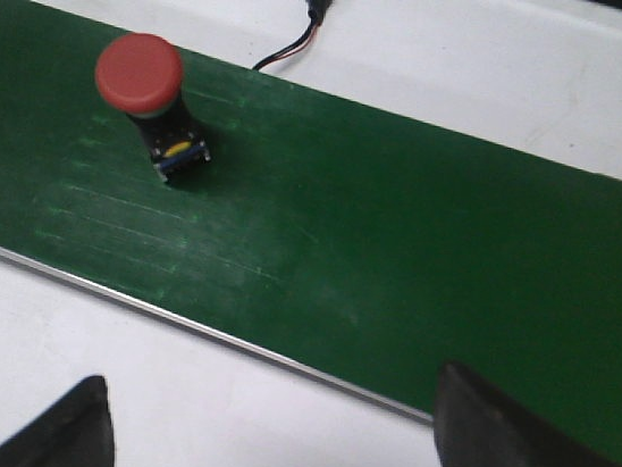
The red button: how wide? about 35 mm
